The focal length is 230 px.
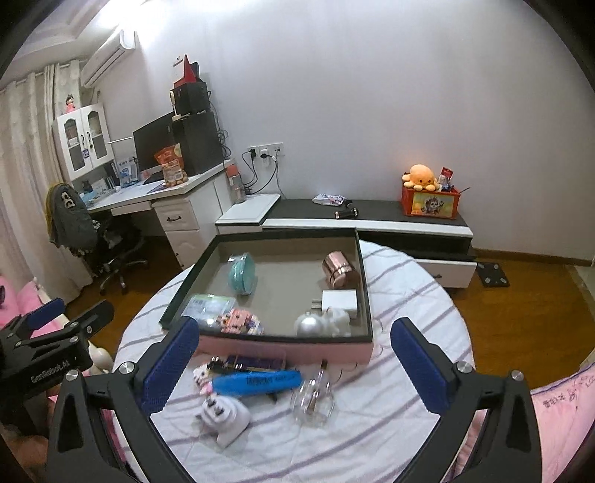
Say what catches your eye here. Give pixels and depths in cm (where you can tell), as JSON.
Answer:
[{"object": "blue case", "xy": [257, 382], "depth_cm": 22.3}, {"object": "shallow pink box", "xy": [283, 351], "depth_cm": 24.9}, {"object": "silver ball", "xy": [311, 325], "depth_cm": 25.9}, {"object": "teal reel", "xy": [243, 274], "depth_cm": 35.5}, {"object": "white plug adapter", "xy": [225, 418], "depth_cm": 17.1}, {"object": "white charger", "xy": [340, 302]}]

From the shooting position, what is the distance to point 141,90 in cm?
121.6

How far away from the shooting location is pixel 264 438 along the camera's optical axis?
18.6 centimetres

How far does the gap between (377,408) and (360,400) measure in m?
0.022

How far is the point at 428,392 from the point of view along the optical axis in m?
0.064

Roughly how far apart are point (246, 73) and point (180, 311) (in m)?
1.424

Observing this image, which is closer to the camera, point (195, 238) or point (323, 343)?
point (323, 343)

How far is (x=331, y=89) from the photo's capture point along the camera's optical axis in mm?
1039

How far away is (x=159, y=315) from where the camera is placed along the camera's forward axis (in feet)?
1.152

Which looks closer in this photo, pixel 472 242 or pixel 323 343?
pixel 323 343

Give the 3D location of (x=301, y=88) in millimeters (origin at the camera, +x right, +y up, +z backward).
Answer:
(47, 961, -1073)

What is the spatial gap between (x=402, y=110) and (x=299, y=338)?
133.5 cm

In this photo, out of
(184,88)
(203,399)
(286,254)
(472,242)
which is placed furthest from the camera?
(472,242)

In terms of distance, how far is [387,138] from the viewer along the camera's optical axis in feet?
3.688

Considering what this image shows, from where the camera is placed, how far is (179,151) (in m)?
1.019

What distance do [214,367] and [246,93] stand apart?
1471mm

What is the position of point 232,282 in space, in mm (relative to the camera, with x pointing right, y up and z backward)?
(-97, -44, -358)

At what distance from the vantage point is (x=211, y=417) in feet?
0.559
